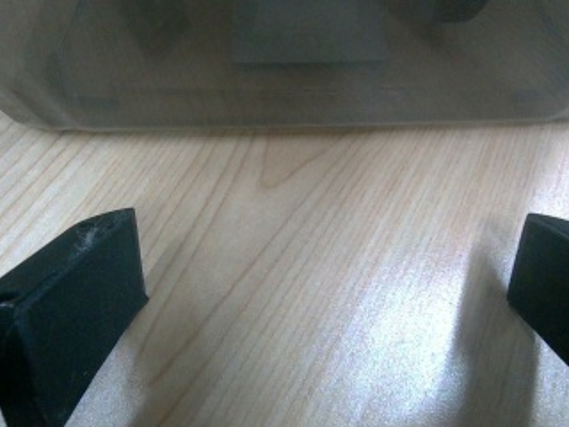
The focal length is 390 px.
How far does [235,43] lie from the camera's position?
84 mm

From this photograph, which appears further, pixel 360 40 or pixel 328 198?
pixel 328 198

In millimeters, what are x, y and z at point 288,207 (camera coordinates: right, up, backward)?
(1, 2, -107)

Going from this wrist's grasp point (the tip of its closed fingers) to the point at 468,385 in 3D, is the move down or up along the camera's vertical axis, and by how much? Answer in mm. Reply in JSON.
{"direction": "down", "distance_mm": 32}

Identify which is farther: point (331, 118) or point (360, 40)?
point (331, 118)

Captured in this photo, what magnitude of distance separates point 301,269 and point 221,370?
0.03 metres

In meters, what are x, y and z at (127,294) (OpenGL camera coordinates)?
(-0.032, -0.017, -0.079)

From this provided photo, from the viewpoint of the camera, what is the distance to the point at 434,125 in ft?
0.38

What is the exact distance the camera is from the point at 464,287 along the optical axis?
97 millimetres

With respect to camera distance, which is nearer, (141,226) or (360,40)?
(360,40)

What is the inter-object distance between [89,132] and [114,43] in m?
0.04

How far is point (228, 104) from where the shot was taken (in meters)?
0.10

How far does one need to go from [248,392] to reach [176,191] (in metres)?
0.06

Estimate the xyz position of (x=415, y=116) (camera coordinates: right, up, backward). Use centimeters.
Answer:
(3.7, 2.8, -10.9)

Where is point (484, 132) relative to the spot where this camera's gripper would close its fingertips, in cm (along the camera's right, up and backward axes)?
(5.1, 3.3, -0.5)

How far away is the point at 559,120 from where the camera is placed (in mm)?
114

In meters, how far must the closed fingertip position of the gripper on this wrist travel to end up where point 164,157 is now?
0.05

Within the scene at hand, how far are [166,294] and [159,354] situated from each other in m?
0.01

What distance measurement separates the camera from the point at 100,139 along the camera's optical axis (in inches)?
4.61

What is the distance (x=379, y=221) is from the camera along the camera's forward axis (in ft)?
0.34

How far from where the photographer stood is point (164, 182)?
0.11 metres

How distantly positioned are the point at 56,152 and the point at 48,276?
0.226ft

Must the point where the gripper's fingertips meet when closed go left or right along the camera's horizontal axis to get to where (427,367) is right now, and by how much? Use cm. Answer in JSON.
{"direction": "right", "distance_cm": 2.2}

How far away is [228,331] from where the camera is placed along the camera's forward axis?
3.66 inches
